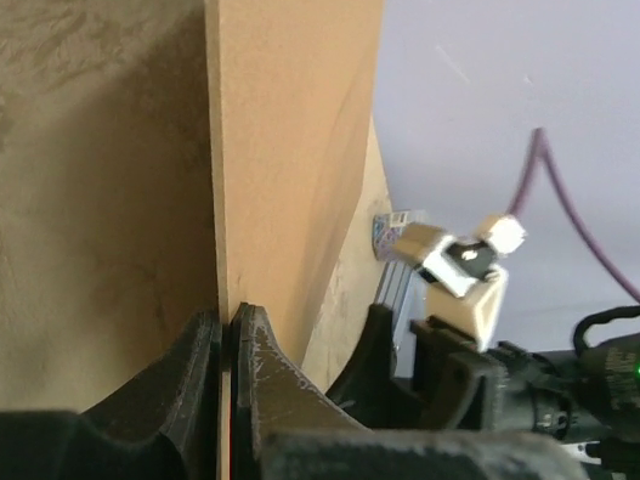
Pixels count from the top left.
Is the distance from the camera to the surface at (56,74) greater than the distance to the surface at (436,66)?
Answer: no
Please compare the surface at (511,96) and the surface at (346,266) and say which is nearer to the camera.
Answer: the surface at (346,266)
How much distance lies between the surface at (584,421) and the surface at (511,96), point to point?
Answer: 40.8 cm
